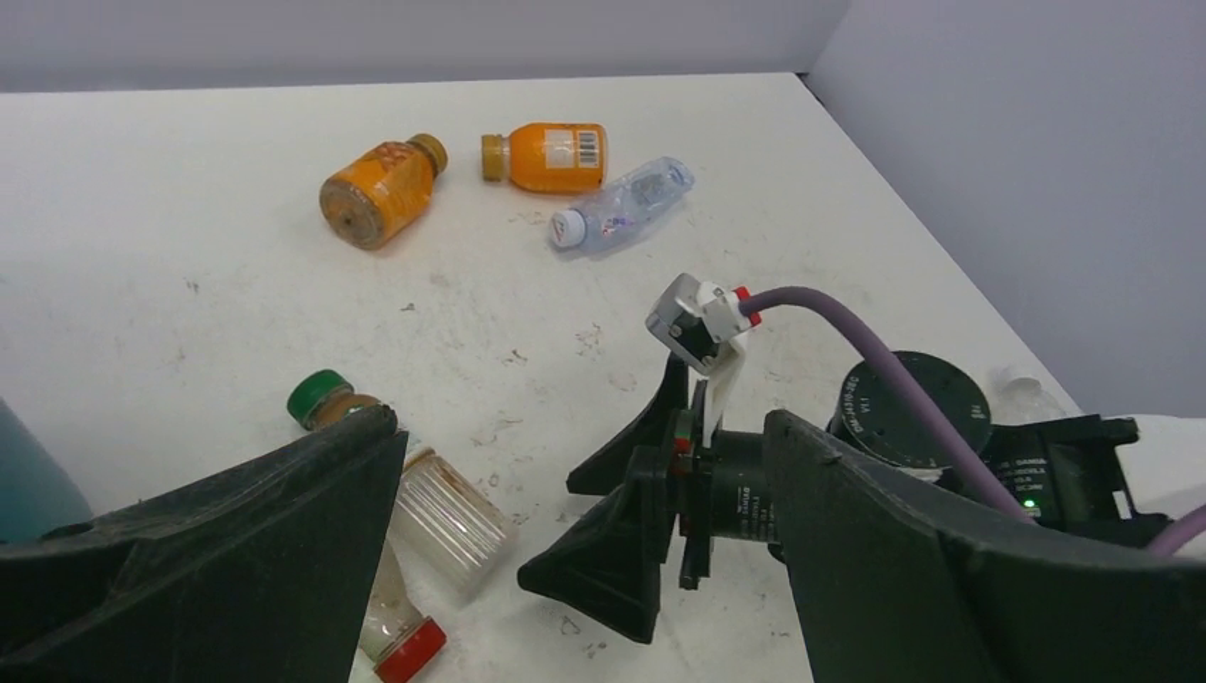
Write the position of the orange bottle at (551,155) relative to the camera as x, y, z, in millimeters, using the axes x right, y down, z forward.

(-45, -179, 569)

